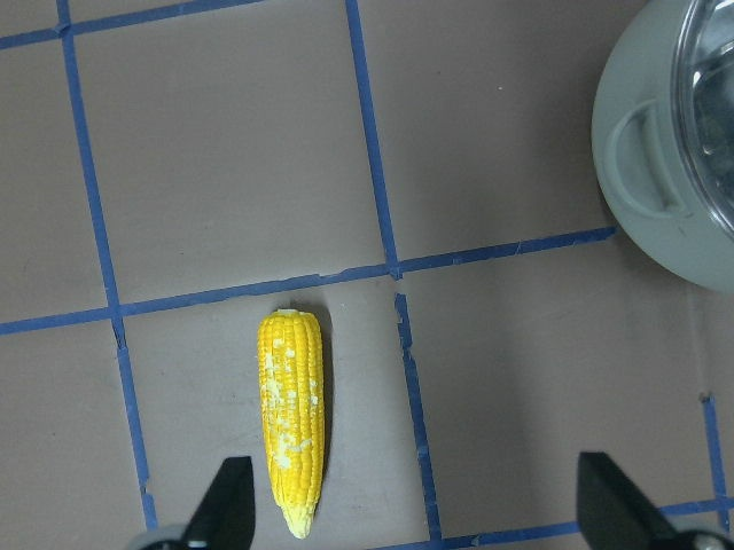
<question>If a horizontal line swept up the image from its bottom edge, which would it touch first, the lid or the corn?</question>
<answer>The corn</answer>
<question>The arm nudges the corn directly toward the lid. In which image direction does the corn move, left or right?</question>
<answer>Right</answer>
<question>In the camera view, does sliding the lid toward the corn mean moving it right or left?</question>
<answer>Left</answer>
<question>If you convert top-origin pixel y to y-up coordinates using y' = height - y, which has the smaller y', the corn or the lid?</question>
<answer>The corn</answer>
